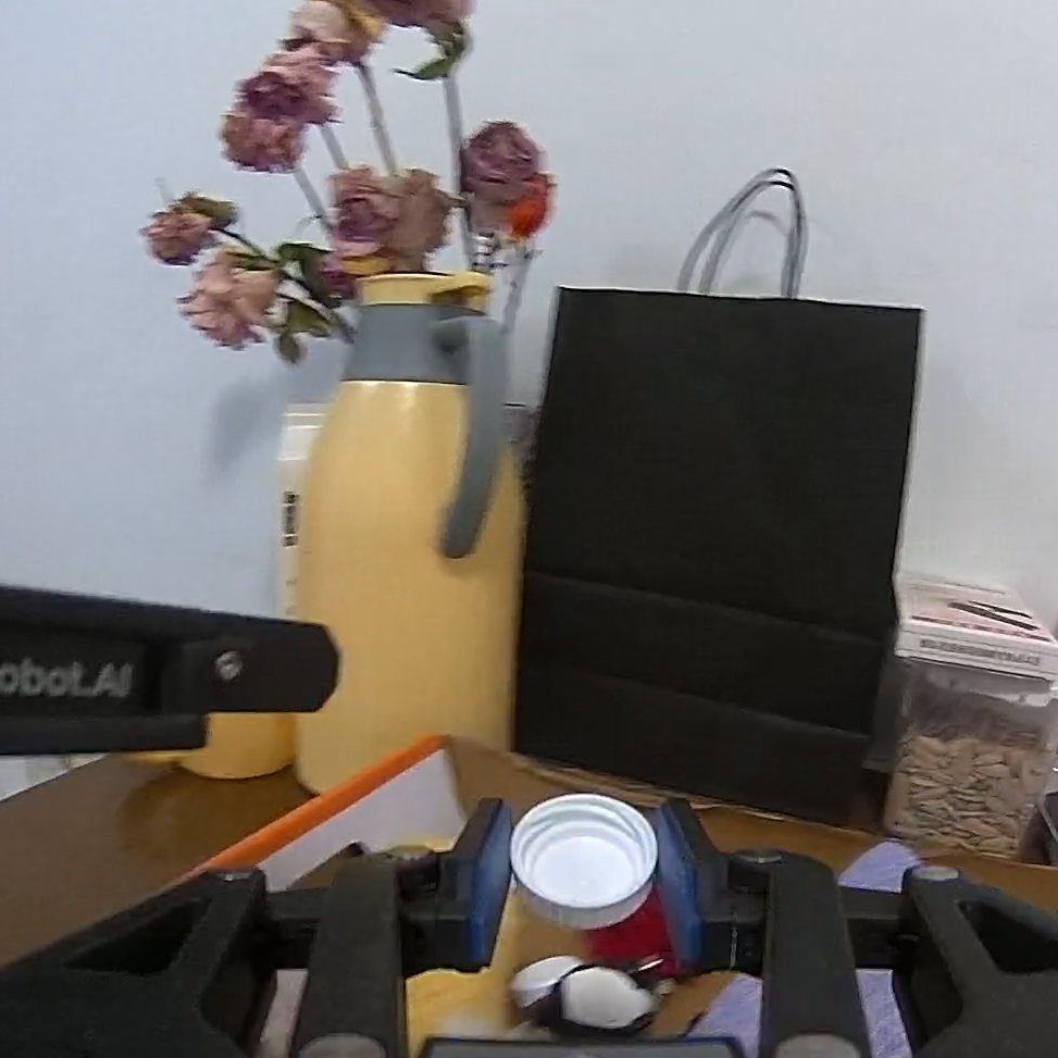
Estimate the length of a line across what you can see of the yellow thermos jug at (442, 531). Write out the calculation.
Physical size ≈ 13.2 cm
Opposite edges: (299, 531), (522, 531)
Size in pixels = 522 − 299 = 223 px
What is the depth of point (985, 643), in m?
0.411
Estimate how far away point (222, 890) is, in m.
0.083
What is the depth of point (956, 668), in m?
0.424
